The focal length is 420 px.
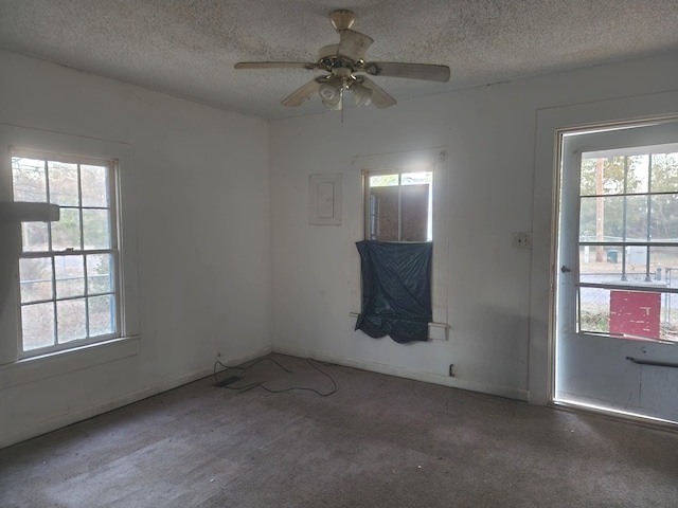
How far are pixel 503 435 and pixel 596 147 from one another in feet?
7.20

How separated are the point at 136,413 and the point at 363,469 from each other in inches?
73.3

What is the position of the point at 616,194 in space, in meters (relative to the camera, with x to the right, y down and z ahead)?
(2.03, -0.44, 3.07)

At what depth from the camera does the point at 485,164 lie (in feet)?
11.4

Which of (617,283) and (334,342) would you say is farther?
(334,342)

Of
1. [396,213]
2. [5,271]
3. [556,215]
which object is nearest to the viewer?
[5,271]

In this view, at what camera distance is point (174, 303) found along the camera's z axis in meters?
3.71

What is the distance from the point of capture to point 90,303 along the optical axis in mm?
3168

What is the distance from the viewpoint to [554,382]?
130 inches

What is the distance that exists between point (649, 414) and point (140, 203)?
417cm

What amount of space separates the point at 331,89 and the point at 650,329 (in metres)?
2.78

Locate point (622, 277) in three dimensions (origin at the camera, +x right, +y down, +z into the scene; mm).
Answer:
(2080, 175, 3080)

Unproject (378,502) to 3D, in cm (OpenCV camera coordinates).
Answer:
(20, 128, 216)

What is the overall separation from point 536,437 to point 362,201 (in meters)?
2.42

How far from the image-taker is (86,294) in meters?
3.14

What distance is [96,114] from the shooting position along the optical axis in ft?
10.3

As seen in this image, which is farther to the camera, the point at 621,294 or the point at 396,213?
the point at 396,213

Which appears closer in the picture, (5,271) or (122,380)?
(5,271)

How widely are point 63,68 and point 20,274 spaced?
4.77ft

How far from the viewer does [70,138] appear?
117 inches

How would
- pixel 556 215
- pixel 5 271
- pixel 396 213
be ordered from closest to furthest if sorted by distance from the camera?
pixel 5 271 → pixel 556 215 → pixel 396 213

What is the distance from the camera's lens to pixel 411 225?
3.83 metres

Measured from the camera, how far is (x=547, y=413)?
3.16m
